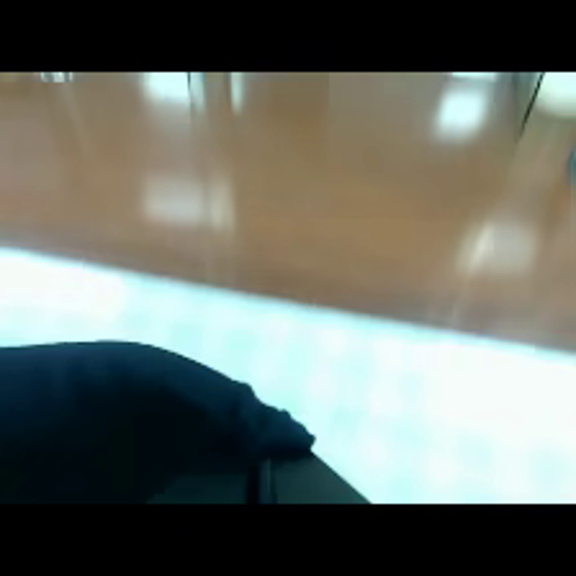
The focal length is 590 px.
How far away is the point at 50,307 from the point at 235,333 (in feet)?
0.864

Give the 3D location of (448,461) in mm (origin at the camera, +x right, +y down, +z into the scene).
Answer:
(227, 162, 674)

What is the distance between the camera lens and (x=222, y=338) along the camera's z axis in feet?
2.560

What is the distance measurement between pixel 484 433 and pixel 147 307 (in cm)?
45.8

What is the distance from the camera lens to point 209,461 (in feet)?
0.506

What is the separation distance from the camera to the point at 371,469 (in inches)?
26.49

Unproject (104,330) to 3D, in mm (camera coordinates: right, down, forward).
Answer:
(-196, 14, 791)

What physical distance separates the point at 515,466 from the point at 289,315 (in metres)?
0.328

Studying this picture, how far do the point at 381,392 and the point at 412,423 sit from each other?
0.172ft

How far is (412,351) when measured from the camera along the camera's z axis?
759 millimetres

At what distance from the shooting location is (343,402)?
0.722 meters

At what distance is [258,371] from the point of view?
2.462 ft

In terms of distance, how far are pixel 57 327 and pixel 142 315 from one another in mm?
115

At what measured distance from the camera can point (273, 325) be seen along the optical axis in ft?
2.588

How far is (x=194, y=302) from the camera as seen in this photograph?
814mm

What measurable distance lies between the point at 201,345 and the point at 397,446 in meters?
0.275

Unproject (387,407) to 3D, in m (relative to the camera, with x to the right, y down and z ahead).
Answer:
(0.166, 0.107, 0.716)

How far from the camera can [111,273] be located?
84.7cm
